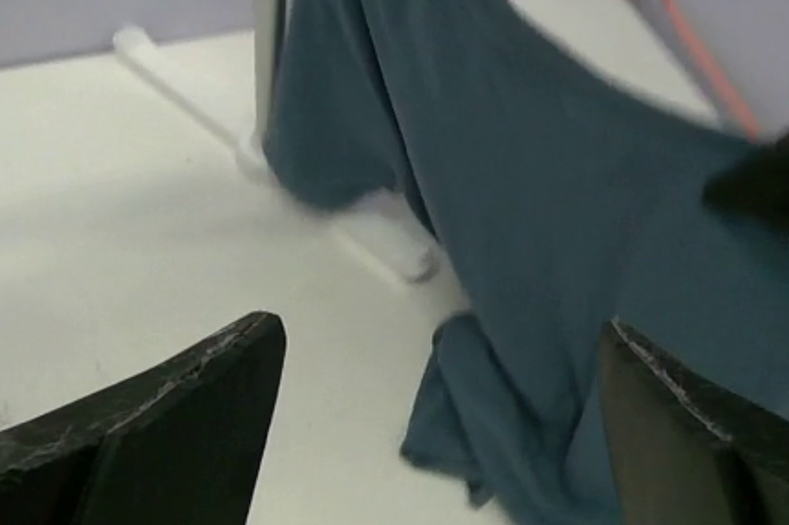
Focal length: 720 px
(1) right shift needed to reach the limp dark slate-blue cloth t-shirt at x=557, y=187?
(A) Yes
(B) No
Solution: A
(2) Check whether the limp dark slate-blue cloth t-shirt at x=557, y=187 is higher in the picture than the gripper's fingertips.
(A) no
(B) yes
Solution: B
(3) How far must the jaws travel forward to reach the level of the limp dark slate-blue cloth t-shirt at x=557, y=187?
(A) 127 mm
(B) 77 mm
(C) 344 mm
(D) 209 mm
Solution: D
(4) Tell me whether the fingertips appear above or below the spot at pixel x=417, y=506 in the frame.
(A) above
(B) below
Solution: A
